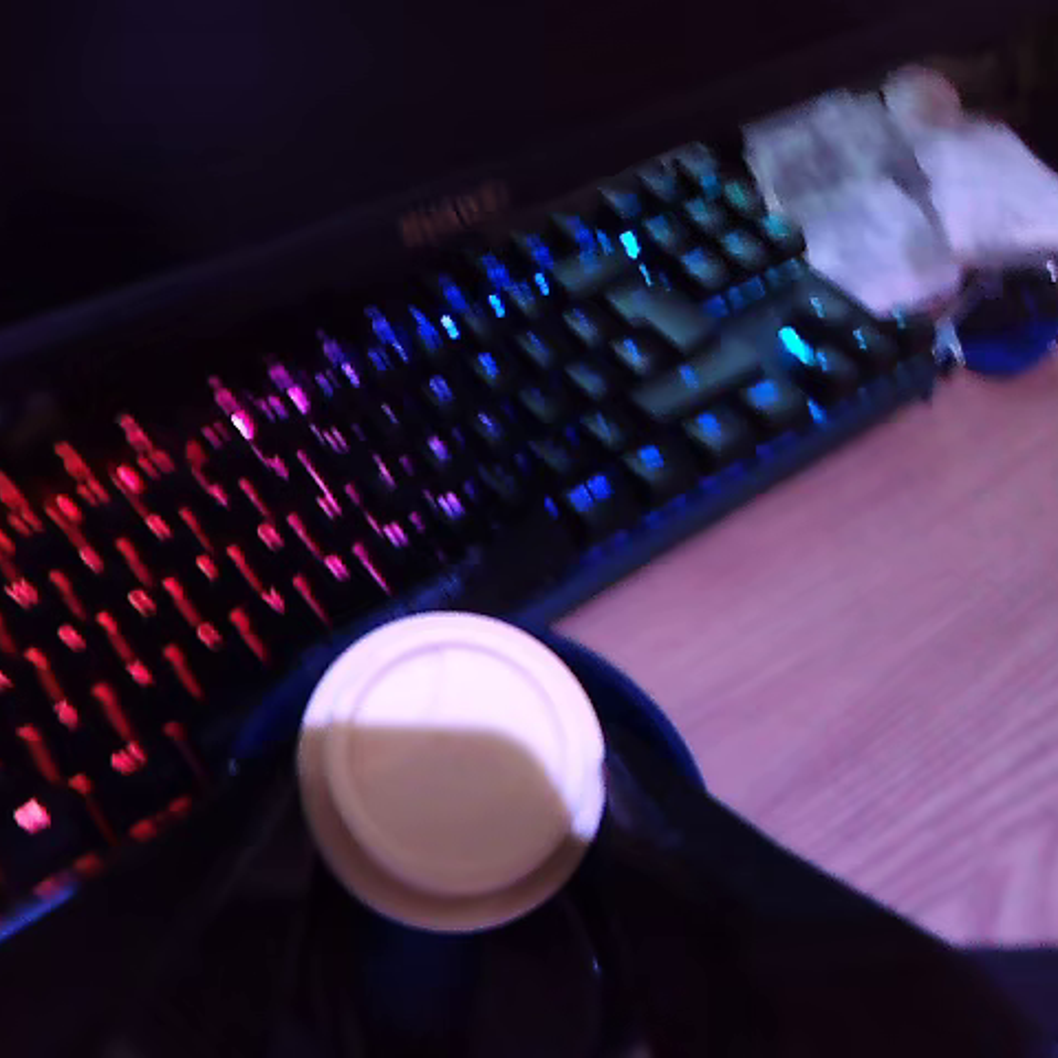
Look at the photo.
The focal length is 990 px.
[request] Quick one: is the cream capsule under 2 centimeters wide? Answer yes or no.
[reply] no
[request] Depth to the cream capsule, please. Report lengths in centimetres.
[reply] It's 11.5 centimeters away.
